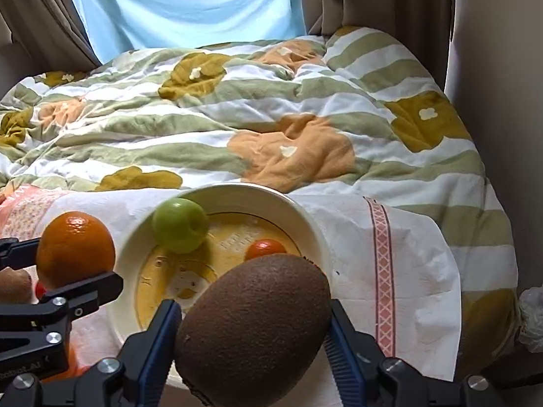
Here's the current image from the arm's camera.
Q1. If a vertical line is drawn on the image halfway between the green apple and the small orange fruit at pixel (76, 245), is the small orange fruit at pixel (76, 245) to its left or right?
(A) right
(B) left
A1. B

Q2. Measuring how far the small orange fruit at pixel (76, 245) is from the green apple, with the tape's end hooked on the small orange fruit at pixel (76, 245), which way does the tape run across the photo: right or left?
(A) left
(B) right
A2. B

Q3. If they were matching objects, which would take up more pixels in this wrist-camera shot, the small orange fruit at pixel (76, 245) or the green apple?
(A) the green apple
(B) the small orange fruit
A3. B

